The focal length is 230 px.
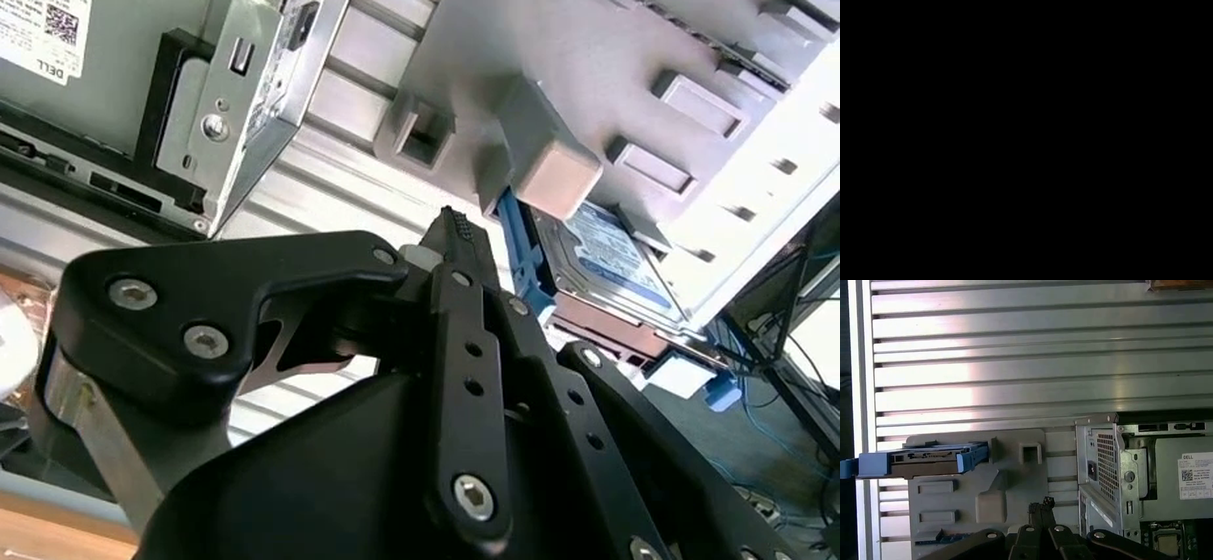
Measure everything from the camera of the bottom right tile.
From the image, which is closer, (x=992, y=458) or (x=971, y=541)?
(x=971, y=541)

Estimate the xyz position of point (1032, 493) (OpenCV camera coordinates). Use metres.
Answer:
(0.009, 0.110, 0.361)

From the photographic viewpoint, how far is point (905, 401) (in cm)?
36.9

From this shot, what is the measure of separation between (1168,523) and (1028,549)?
1.152 feet

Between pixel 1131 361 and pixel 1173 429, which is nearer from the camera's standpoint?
pixel 1173 429

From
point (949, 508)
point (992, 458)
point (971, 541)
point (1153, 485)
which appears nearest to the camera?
point (971, 541)

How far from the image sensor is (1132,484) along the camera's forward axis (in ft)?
0.65

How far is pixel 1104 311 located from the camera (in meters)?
0.38

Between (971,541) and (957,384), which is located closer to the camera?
(971,541)

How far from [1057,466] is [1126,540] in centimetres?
26.5

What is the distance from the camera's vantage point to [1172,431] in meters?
0.20

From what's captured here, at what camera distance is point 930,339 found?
371 mm

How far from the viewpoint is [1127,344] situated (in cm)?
37.5

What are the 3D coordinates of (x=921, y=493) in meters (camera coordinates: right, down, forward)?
(-0.163, 0.110, 0.354)

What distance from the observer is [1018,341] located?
14.65 inches

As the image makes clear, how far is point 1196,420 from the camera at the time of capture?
20.3 cm

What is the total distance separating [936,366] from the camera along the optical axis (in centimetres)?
37.0

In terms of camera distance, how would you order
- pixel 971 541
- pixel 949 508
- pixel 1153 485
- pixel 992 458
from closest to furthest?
pixel 971 541 → pixel 1153 485 → pixel 992 458 → pixel 949 508

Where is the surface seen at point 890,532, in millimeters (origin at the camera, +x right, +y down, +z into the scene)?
(-216, 173, 361)

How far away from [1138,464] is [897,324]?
403mm

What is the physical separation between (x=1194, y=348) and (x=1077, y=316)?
0.20m

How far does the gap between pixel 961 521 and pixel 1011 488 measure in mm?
92

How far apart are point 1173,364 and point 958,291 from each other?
1.223 feet
